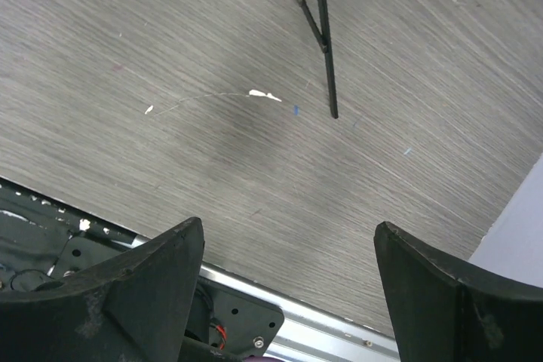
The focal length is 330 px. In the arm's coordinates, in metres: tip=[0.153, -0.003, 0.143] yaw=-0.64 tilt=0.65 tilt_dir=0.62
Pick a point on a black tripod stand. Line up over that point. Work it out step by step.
Black tripod stand: pixel (321, 35)
Where the gripper would land: (253, 166)
Error right in the picture: about 0.057 m
Error up in the picture: about 0.104 m
Picture right, in the arm's axes = (cos(yaw), sin(yaw)) = (cos(-0.64), sin(-0.64)) = (0.802, -0.597)
Picture up, in the arm's axes = (-sin(yaw), cos(yaw)) = (0.597, 0.802)
Move = error right * picture right + error up * picture up = 0.057 * (0.802, -0.597) + 0.104 * (0.597, 0.802) = (0.108, 0.049) m
Goal = tip + move = (0.153, -0.003) + (0.108, 0.049) = (0.261, 0.046) m
Distance to move = sqrt(0.108^2 + 0.049^2) = 0.119 m
Lined up to begin with (within 0.02 m)? 0.119 >= 0.02, so no
